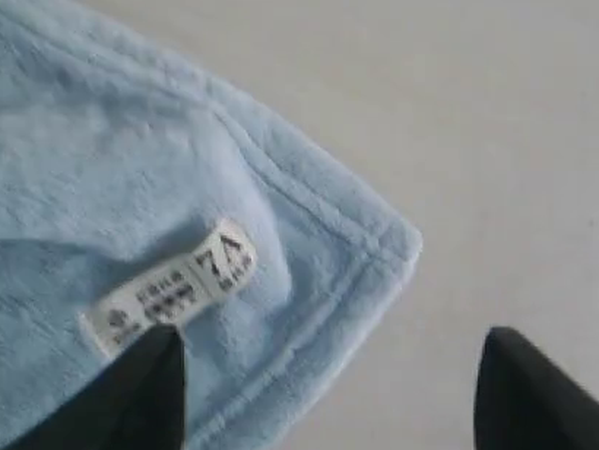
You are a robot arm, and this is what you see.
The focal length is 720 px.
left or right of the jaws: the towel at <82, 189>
left
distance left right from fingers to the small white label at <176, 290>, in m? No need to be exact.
left by 0.05
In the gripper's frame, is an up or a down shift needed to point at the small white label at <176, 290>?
down
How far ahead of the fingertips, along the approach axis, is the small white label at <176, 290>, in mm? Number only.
104
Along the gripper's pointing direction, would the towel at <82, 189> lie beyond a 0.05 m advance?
Yes
